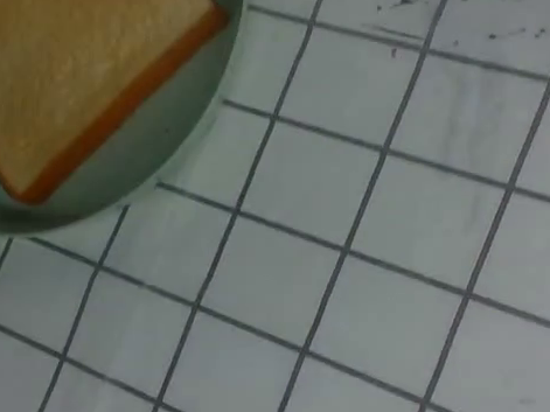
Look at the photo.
What is the true 3D distance from point (113, 55) to point (30, 71)? Round it. Don't use digits.
four centimetres
Estimate how far from the lens point (165, 76) is. Round it. Don't use digits.
forty-four centimetres
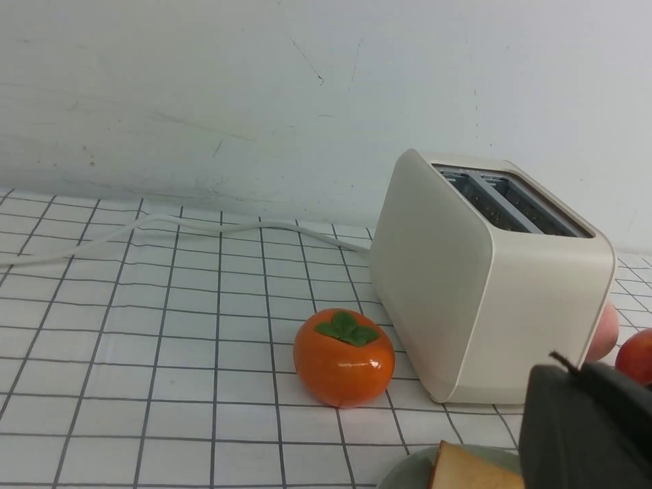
What is the true 3D distance from point (509, 361) to point (516, 437)? Round it. Don't use digits.
seven centimetres
Estimate how far from the lens point (422, 388) is. Round it. Don't use digits.
fifty-four centimetres
